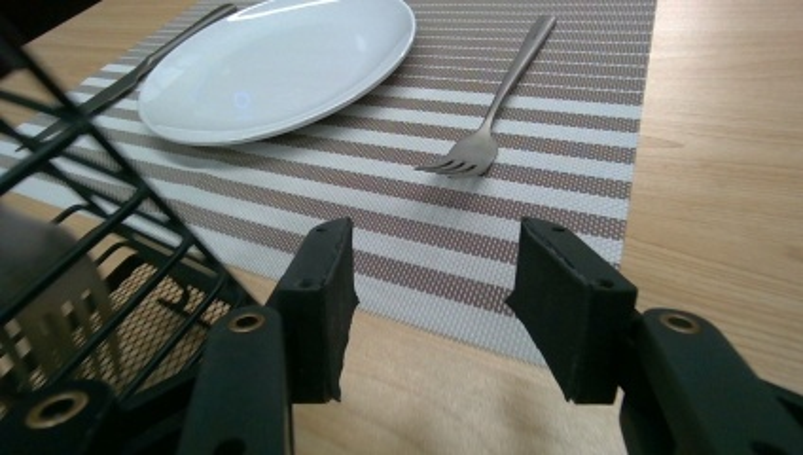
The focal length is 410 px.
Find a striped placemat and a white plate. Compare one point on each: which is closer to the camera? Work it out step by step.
Striped placemat: pixel (254, 192), depth ≈ 22.3 cm
White plate: pixel (279, 63), depth ≈ 30.6 cm
Compare the depths: 22.3 < 30.6
Closer: striped placemat
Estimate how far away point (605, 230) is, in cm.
16.7
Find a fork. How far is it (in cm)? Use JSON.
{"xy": [466, 162], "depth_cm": 20.0}
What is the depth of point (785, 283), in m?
0.140
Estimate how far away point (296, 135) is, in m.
0.250
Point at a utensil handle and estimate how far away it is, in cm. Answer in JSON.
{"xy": [536, 36], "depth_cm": 26.4}
